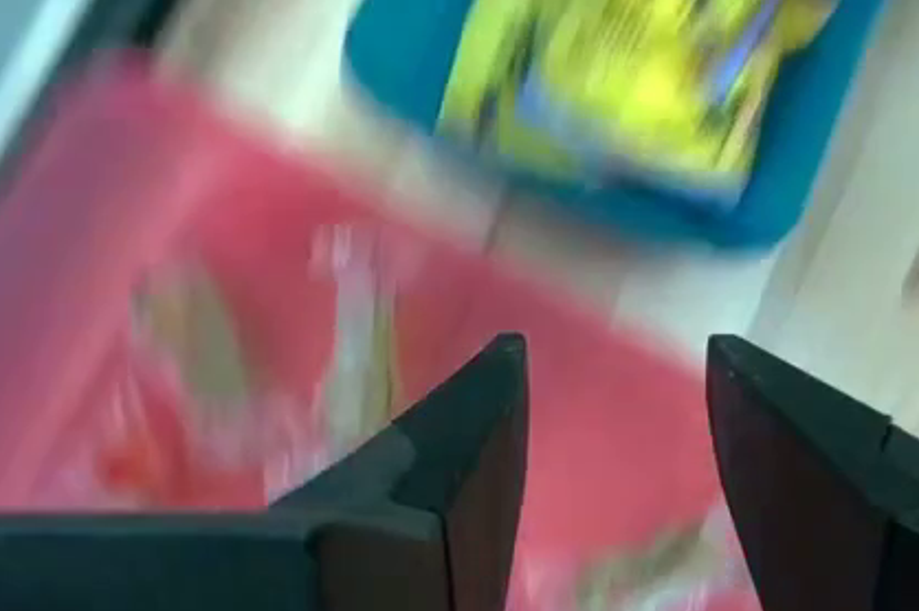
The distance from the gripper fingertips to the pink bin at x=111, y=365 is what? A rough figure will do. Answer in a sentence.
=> Measured at the fingertips, my distance to the pink bin at x=111, y=365 is 8 in.
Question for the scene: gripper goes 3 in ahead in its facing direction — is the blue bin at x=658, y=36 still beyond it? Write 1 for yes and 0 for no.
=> 1
